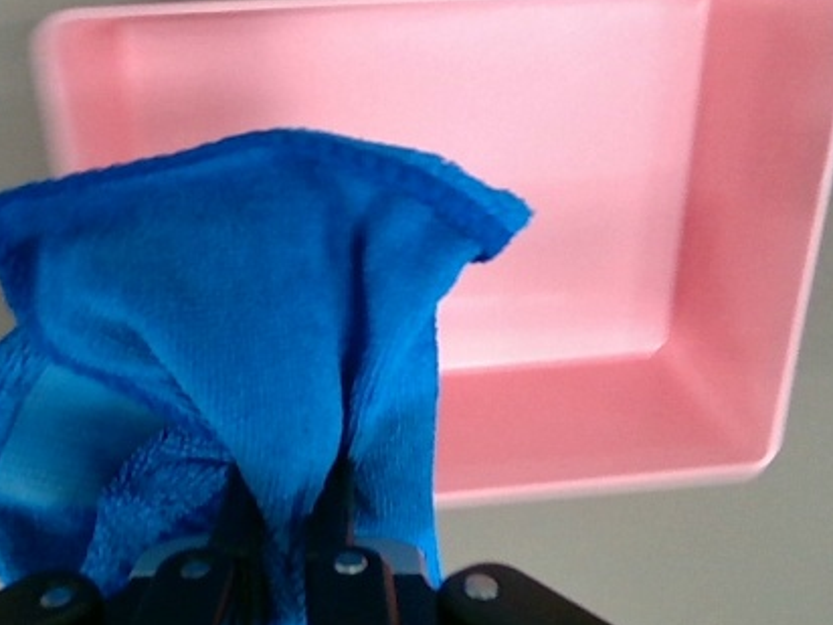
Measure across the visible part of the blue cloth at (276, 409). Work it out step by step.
Real size ≈ 8.6 cm
Edges: (2, 341), (433, 449)
Apparent size = √((433 - 2)² + (449 - 341)²) = 444 px
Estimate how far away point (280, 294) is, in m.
0.14
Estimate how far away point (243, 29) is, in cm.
38.1
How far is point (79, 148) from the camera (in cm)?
31.4
